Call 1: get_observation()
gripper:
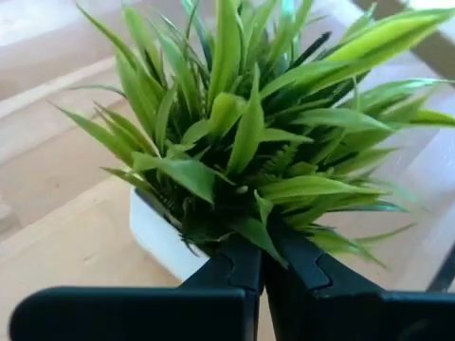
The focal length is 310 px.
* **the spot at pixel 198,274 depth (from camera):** 63 millimetres
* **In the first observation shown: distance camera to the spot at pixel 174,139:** 110 millimetres
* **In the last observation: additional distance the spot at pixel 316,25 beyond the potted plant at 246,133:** 244 millimetres
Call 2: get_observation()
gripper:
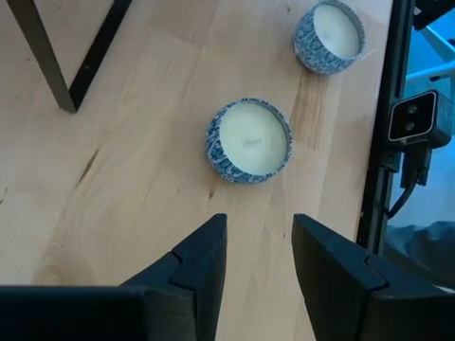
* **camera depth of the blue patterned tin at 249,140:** 223 millimetres
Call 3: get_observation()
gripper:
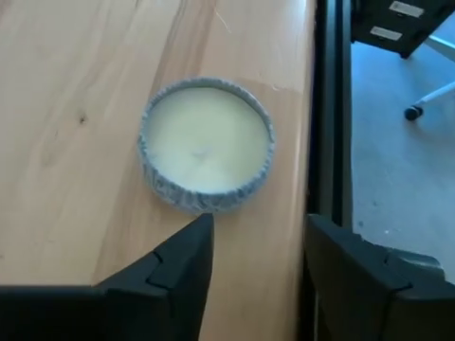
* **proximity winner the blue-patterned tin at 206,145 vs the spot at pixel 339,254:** the spot at pixel 339,254
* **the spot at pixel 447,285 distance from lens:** 60 millimetres
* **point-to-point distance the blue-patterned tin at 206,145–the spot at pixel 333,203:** 80 millimetres
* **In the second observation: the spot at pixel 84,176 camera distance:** 207 millimetres
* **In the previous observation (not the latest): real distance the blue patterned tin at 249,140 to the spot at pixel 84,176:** 117 millimetres
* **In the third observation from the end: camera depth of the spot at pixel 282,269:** 75 millimetres
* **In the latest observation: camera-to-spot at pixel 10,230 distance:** 136 millimetres
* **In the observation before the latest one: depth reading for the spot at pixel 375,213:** 289 millimetres
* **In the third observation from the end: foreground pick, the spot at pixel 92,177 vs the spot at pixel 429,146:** the spot at pixel 92,177
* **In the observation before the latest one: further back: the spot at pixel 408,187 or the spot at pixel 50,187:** the spot at pixel 408,187
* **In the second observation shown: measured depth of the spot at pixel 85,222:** 202 millimetres
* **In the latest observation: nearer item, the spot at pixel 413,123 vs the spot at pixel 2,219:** the spot at pixel 2,219
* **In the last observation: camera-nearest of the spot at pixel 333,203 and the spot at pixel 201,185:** the spot at pixel 201,185
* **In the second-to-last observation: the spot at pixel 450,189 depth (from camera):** 1530 millimetres
